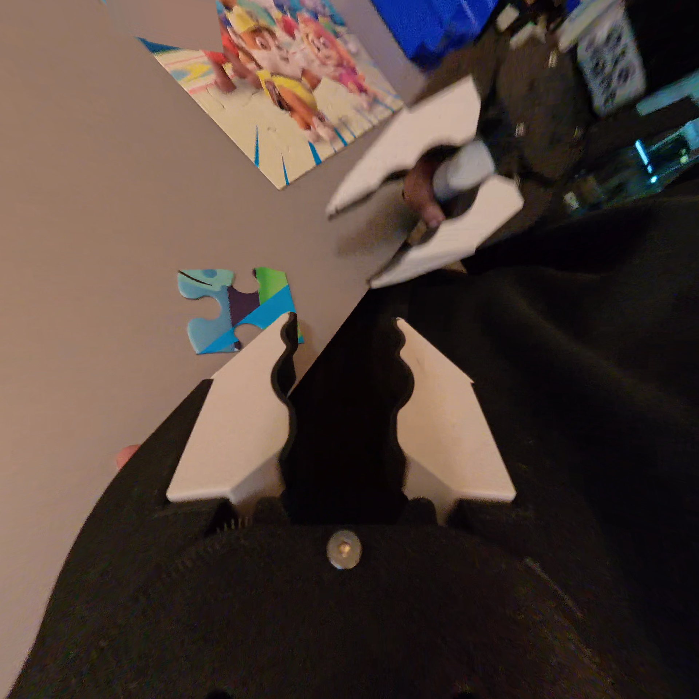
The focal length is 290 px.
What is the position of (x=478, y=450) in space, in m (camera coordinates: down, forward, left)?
(0.025, 0.072, -0.032)

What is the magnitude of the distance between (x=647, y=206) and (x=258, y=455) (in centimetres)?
32.0

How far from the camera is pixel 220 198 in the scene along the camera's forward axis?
0.558ft

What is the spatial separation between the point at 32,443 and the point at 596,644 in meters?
0.155

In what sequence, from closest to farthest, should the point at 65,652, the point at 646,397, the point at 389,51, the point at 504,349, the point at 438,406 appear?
the point at 65,652 → the point at 438,406 → the point at 646,397 → the point at 504,349 → the point at 389,51

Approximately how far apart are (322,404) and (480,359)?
0.367 feet

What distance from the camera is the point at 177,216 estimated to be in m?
0.153

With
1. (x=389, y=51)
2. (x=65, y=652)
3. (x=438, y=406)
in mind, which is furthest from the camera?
(x=389, y=51)

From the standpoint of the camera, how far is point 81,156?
0.134m

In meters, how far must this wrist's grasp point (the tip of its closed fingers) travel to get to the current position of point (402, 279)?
0.042

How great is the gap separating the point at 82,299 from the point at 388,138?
0.156 m

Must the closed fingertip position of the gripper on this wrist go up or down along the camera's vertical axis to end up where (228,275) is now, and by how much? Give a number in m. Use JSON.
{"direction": "up", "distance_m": 0.026}

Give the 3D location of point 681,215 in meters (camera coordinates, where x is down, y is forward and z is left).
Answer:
(-0.090, 0.198, -0.223)

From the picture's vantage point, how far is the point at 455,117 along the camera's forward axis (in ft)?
0.501

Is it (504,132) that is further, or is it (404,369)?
(504,132)

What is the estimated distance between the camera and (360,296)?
0.707ft

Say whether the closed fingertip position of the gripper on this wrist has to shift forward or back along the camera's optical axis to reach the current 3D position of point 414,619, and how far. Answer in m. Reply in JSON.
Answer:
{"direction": "back", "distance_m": 0.110}

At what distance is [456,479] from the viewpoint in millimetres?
65

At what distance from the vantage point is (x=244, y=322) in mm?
158

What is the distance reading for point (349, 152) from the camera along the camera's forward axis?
0.259 m

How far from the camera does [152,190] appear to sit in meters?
0.149

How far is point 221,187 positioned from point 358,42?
0.307 m

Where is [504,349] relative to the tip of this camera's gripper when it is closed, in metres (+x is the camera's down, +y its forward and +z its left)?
(0.015, 0.045, -0.104)

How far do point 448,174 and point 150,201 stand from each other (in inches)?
7.10

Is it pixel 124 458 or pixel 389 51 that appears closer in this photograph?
pixel 124 458

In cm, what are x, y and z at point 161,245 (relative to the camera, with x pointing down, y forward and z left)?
(-5.1, 14.4, 9.2)

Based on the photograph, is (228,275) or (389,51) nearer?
(228,275)
